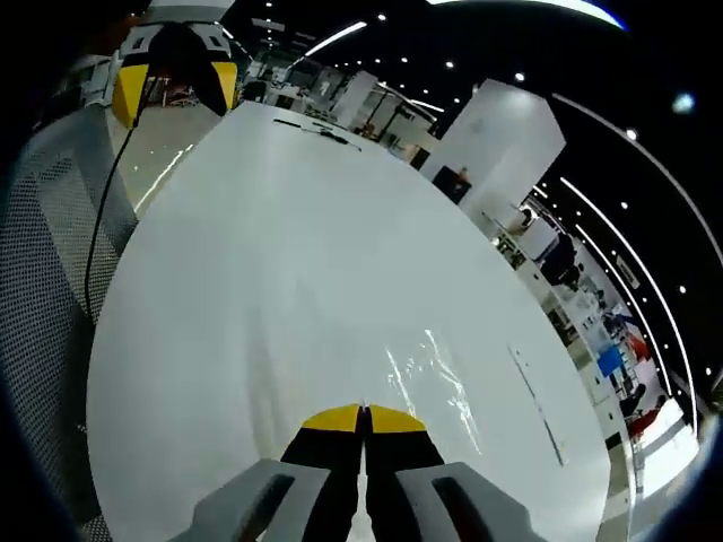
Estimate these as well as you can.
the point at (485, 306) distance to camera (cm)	46.7
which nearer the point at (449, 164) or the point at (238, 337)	point at (238, 337)
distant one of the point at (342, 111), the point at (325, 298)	point at (342, 111)
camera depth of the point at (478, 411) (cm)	24.6
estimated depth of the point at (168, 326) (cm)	14.2
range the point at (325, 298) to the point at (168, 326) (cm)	16.1
